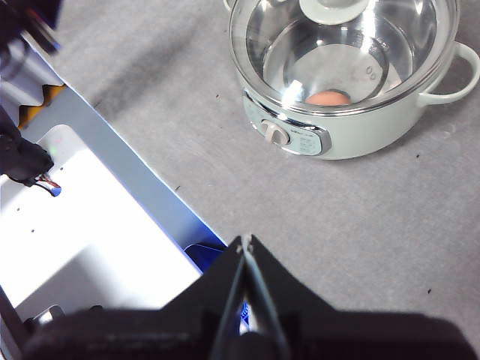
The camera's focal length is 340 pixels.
- the knob near 275,135 grip opening: 3.5 cm
